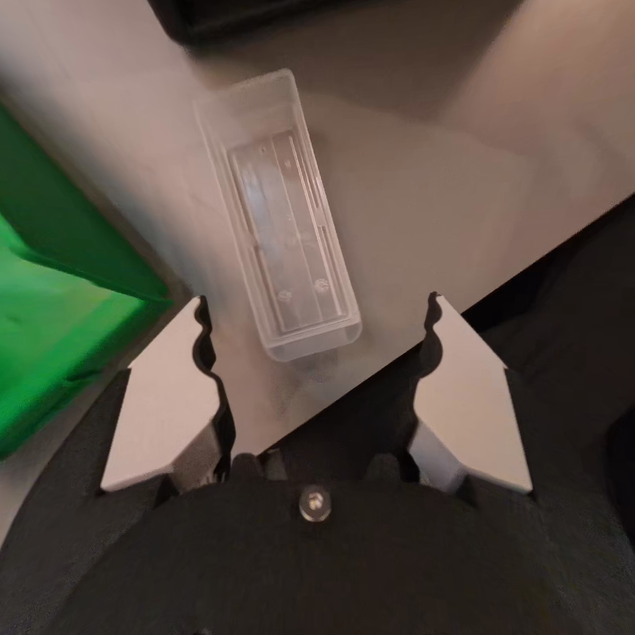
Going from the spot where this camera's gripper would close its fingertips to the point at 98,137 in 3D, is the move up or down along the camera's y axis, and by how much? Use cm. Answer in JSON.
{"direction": "up", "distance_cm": 10.7}

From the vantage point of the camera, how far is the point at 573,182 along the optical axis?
0.183 m

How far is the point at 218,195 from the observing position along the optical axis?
18.3 centimetres

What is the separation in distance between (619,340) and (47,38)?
441mm

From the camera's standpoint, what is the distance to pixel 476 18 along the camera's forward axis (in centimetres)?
17.9

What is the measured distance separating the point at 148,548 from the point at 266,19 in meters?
0.263

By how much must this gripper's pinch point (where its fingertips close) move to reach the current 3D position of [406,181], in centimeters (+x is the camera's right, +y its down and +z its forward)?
(6.1, -7.8, 3.1)

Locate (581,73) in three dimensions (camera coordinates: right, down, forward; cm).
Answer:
(17.8, -16.5, 18.0)

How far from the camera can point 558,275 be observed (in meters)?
0.185

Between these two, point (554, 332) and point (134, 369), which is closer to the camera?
point (134, 369)

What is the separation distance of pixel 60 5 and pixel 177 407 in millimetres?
290

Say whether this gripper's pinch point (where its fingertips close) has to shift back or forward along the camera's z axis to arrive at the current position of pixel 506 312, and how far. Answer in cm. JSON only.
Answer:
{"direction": "forward", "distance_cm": 3.5}

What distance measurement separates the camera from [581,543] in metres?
0.047

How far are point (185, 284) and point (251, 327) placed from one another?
54 millimetres

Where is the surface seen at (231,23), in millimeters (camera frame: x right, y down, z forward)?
(-54, -183, 166)

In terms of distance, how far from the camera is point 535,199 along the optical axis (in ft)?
0.601

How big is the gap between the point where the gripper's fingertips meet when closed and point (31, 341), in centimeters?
20.3

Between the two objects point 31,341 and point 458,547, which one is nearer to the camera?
point 458,547

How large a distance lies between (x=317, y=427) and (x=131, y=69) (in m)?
0.278

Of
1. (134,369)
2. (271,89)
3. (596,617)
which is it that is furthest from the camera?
(271,89)

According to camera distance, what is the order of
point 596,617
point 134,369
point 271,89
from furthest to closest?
point 271,89 → point 134,369 → point 596,617

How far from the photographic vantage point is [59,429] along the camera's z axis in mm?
186

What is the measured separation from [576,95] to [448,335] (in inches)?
8.63

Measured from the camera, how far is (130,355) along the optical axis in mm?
186

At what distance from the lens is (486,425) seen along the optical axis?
67mm

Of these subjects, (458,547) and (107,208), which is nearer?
(458,547)

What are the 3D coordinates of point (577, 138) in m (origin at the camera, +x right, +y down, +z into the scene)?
(0.177, -0.122, 0.182)
